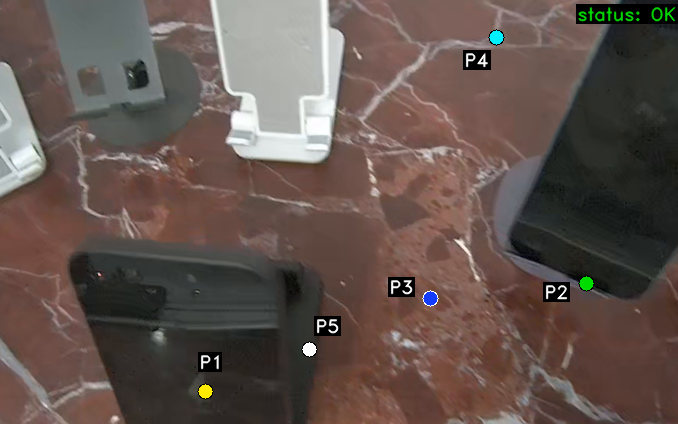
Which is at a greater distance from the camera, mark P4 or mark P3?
mark P4
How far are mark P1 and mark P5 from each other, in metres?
0.101 metres
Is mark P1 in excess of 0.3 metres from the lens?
nope
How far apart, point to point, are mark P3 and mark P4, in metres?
0.199 metres
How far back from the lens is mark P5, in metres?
0.292 metres
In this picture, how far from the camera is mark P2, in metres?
0.276 metres
